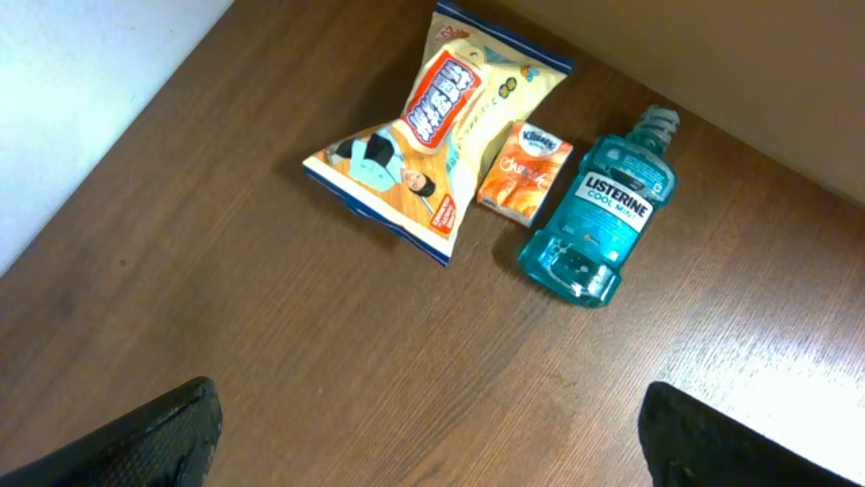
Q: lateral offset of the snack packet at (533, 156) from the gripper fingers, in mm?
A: right: 85
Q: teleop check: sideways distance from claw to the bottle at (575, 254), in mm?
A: right: 113
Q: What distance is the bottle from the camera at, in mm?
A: 343
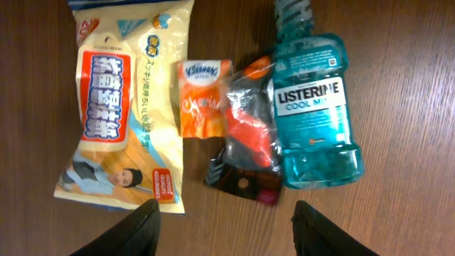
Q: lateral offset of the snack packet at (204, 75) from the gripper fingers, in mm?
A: left: 21
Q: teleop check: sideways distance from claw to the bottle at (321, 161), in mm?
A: right: 83
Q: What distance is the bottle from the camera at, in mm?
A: 199
